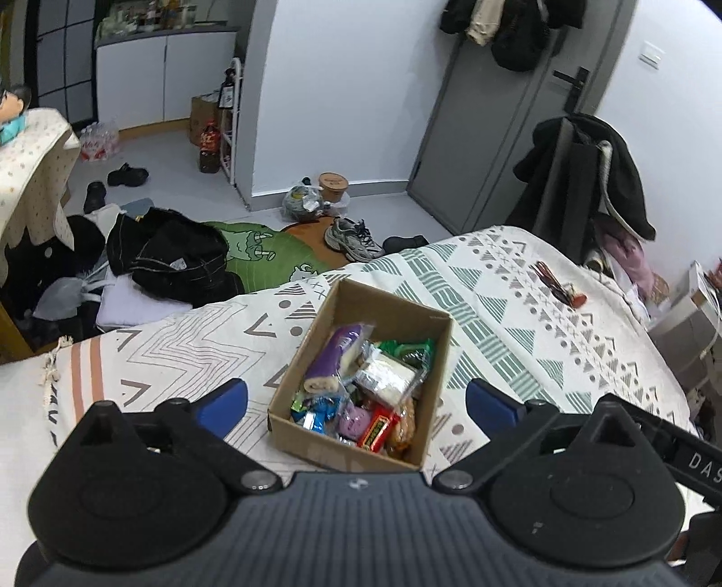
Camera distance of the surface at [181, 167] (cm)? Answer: ~153.0cm
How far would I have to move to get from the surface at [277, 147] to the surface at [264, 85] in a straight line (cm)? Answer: ~28.8cm
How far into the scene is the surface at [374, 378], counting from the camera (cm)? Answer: ~35.2cm
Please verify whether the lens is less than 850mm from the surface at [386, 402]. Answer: yes
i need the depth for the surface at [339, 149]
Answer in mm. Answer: ~1416mm
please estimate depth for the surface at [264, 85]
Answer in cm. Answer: ~101.8cm
